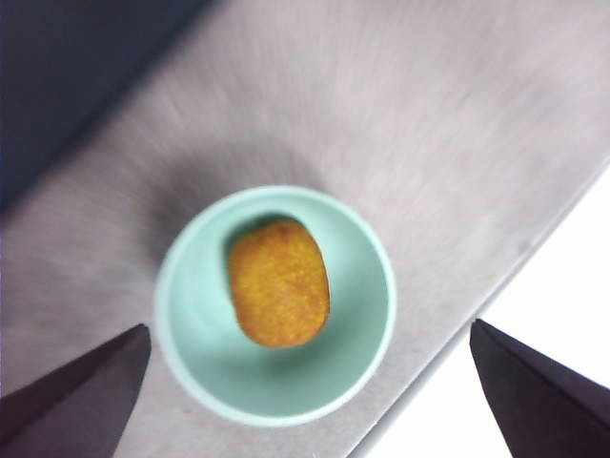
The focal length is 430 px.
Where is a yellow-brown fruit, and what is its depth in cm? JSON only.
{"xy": [279, 283], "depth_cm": 23.1}
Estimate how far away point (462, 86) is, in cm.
28.7
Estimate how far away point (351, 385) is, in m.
0.232
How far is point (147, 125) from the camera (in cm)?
25.6
